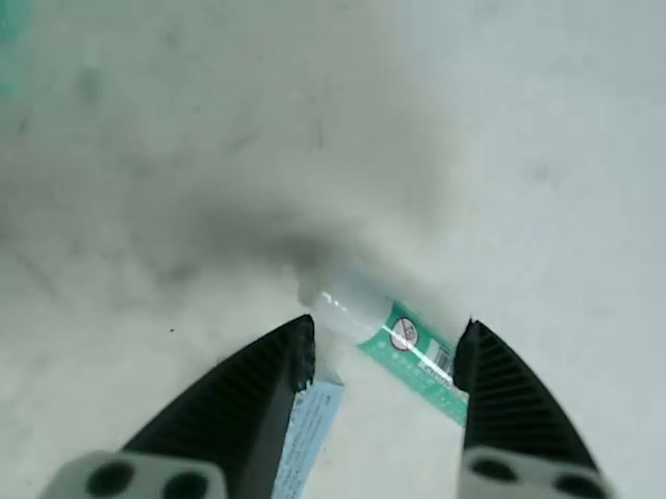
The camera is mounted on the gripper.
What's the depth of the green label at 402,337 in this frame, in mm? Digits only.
151
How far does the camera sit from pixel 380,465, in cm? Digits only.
17.9
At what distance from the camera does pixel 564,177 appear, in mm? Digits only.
174
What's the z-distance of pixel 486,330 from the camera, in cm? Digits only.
12.0
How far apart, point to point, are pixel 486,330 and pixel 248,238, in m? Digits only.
0.074
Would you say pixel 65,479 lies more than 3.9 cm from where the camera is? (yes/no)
Yes
